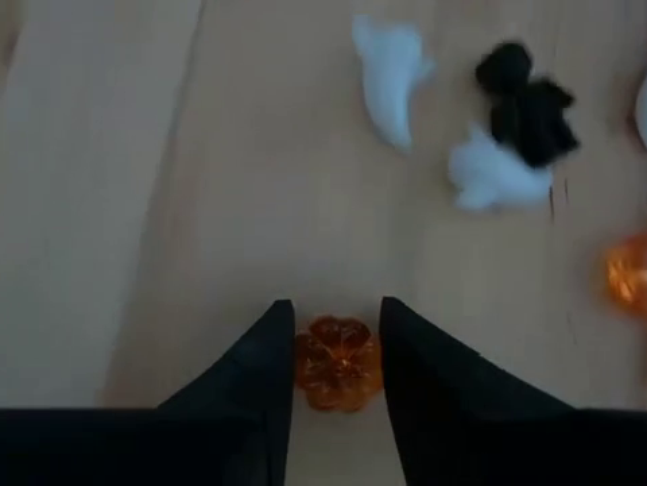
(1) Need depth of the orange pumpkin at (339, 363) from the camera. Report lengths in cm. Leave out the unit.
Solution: 10.1
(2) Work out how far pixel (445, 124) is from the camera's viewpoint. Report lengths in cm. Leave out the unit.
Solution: 12.2
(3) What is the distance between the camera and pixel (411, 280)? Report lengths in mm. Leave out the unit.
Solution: 115
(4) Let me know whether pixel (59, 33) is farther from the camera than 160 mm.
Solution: No.
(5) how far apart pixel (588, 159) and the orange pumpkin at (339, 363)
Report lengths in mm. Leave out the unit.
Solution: 91
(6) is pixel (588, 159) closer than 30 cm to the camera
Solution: Yes.
